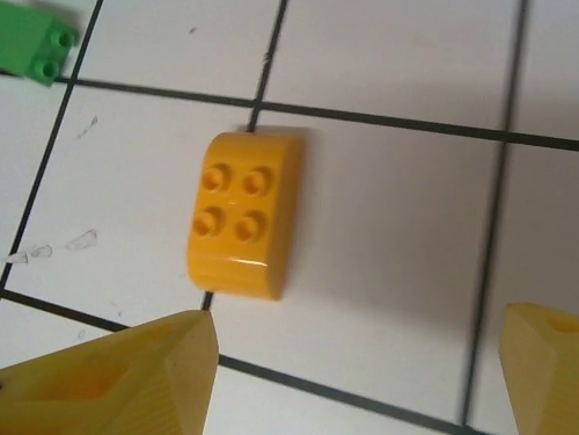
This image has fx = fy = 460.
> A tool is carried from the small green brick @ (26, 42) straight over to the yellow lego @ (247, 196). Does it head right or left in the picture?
right
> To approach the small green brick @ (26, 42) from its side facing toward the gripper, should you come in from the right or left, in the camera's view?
right
